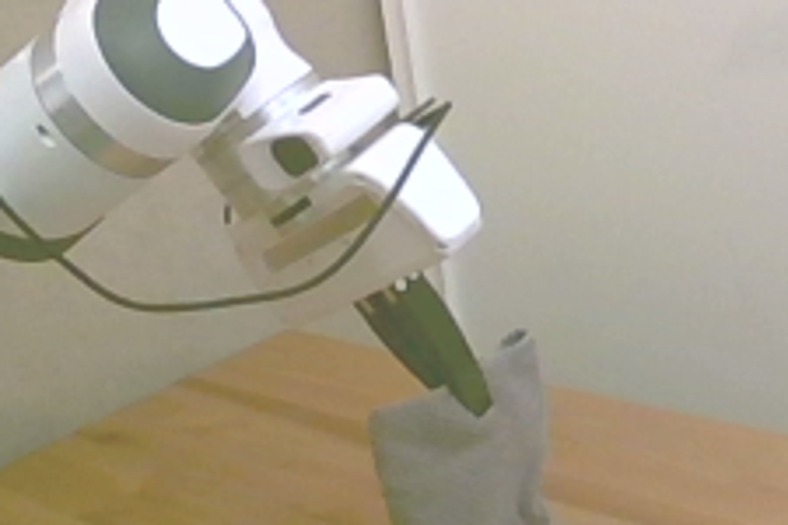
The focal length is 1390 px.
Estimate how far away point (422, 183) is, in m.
0.742
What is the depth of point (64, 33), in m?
0.686
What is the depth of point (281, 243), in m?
0.845
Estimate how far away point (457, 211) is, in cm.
74.8
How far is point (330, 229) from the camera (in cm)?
80.4
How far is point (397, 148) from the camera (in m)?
0.746
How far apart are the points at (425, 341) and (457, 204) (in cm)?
10.9
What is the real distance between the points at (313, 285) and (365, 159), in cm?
13.8
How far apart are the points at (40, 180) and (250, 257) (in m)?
0.189
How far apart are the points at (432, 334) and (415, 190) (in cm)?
11.5
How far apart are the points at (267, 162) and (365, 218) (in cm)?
6.2
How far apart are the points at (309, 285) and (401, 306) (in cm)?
6.8
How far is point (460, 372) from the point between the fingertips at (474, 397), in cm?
2.4
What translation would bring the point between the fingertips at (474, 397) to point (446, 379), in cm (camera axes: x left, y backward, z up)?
1.7, 1.3, 1.3
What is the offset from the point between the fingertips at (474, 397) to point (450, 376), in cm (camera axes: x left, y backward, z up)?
1.4, 1.8, 1.5
